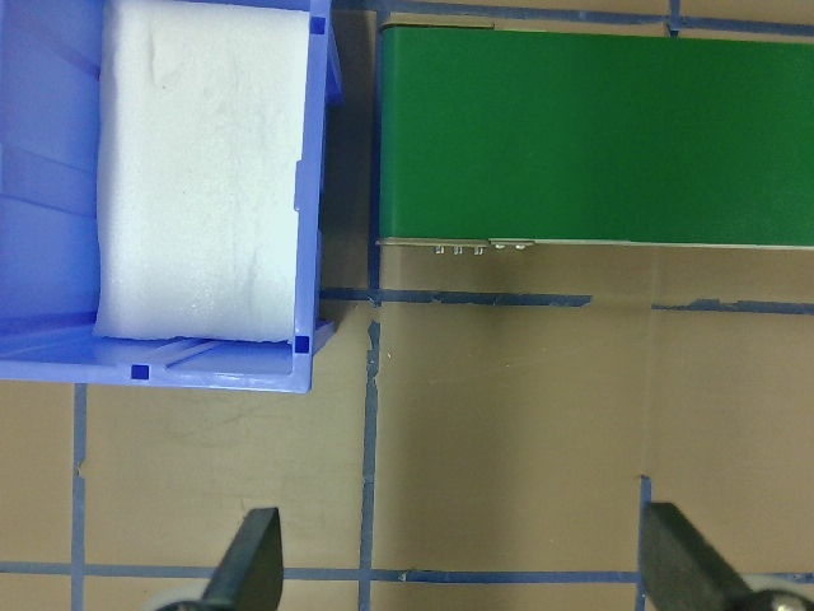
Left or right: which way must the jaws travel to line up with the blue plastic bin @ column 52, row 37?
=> Left
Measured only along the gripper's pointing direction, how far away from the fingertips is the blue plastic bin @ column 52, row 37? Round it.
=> 25 cm
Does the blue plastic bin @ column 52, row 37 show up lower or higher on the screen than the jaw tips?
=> Higher
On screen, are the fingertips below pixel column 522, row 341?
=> Yes
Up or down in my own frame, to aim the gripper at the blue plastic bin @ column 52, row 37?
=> Up
